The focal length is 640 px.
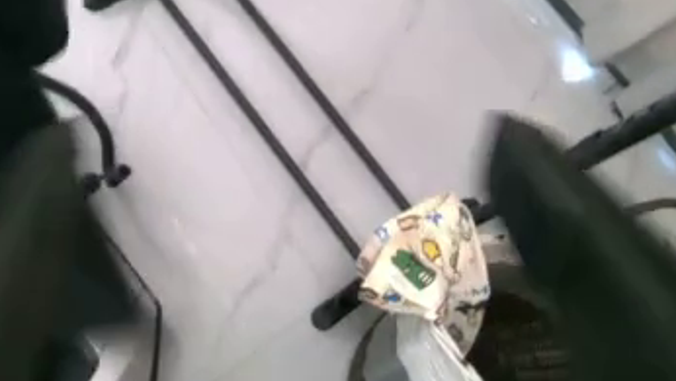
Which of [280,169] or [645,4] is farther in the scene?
[645,4]

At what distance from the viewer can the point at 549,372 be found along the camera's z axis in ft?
3.64

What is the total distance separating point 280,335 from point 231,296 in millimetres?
102

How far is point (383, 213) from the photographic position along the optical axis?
3.972ft

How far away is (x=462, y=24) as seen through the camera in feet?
4.80

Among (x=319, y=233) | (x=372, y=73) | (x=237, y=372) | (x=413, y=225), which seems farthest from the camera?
(x=372, y=73)

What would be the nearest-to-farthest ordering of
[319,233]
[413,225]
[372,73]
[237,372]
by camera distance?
[413,225], [237,372], [319,233], [372,73]

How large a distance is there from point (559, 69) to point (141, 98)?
3.148 feet

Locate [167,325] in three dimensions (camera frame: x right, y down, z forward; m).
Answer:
(-0.272, 0.213, 0.990)

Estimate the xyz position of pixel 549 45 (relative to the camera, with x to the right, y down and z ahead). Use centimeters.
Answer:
(48.2, -33.7, 154.4)

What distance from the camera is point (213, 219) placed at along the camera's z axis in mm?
1073

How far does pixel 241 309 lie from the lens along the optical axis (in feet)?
3.41

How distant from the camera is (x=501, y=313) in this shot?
109.9 cm

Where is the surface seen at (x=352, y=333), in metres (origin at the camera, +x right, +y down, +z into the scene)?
(0.019, 0.238, 1.101)

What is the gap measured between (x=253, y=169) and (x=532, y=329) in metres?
0.53

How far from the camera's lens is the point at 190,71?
1.15m

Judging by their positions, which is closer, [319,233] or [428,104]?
[319,233]

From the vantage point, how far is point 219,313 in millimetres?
1025

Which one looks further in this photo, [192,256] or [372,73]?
[372,73]

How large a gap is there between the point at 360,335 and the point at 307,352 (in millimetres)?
99

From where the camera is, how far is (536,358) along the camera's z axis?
1124 mm

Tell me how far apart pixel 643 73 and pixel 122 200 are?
1160mm

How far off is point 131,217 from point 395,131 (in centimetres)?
55.0
